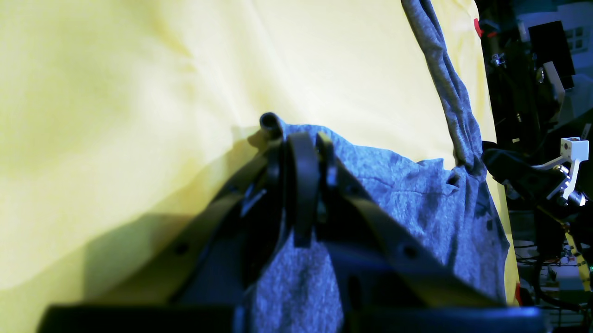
**Question:** Tell me how far into the scene point (387, 264) sits, measured from the camera. (in inches) Leave out the unit.
**Answer:** 2.5

**Question:** Tell me how far into the scene point (391, 272) sits, measured from the camera. (in inches) Leave out the unit.
**Answer:** 2.4

**Question:** Tell me how far into the scene point (547, 181) sits, measured from the camera. (in inches) Leave out the unit.
**Answer:** 15.7

**Question:** Tell me how far into the scene point (361, 205) sits, measured from the camera. (in inches) Leave out the unit.
**Answer:** 3.2

